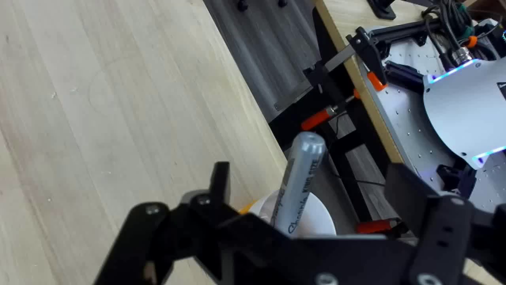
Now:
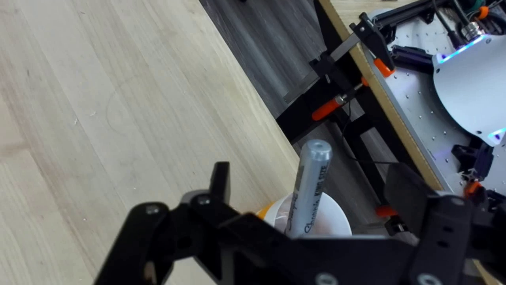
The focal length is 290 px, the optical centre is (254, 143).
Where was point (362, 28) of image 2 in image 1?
[358, 40]
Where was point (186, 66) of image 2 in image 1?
[179, 54]
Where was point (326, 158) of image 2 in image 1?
[319, 151]
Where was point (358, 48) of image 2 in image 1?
[353, 60]
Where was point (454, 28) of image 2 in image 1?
[445, 52]
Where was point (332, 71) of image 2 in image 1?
[325, 81]
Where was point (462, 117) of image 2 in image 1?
[449, 138]
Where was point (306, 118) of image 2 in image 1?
[295, 127]
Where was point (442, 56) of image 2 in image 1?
[433, 77]
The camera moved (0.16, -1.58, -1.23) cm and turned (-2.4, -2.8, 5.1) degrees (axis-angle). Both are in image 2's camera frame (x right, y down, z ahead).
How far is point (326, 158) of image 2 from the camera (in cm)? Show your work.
In image 1: (319, 151)
Lens distortion: small
With the camera's turn undone = (319, 151) rotated by (2.4, 2.8, -5.1) degrees = (334, 132)
Shift in y = 132 − 158 = -26 px
Pixels from centre = 132 − 143 = -11 px
Depth = (focal length × move down − pixels from centre × move ahead) / shift = (290 × (-1.58) − (-11) × (-1.23)) / (-26) = (-458.2 − 13.53) / (-26) = -471.73 / (-26) = 18.1 cm
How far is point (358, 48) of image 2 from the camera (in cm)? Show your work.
In image 1: (353, 60)
Lens distortion: small
With the camera's turn undone = (353, 60) rotated by (2.4, 2.8, -5.1) degrees = (362, 36)
Shift in y = 36 − 48 = -12 px
Pixels from centre = 36 − 143 = -107 px
Depth = (focal length × move down − pixels from centre × move ahead) / shift = (290 × (-1.58) − (-107) × (-1.23)) / (-12) = (-458.2 − 131.61) / (-12) = -589.81 / (-12) = 49.2 cm
